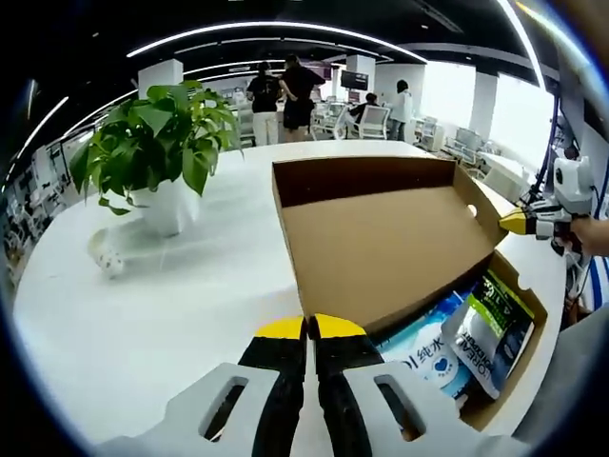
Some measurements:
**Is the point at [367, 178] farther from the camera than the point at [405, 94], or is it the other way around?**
point at [405, 94]

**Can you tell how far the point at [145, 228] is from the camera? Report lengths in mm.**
367

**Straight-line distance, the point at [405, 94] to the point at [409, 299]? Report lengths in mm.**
3737

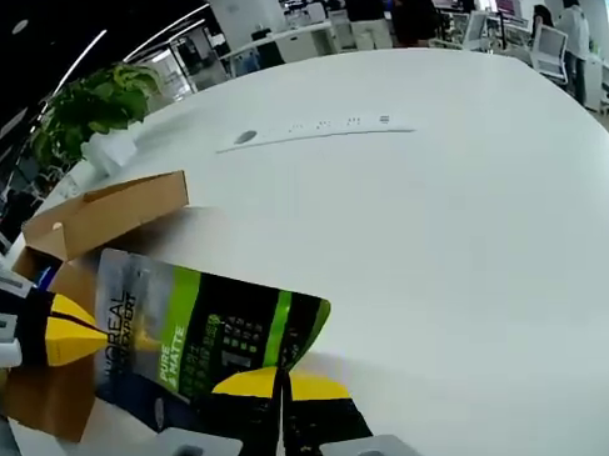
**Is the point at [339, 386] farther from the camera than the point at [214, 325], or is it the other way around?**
point at [214, 325]

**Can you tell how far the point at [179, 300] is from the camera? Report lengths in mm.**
131

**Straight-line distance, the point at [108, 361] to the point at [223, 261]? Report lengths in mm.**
131

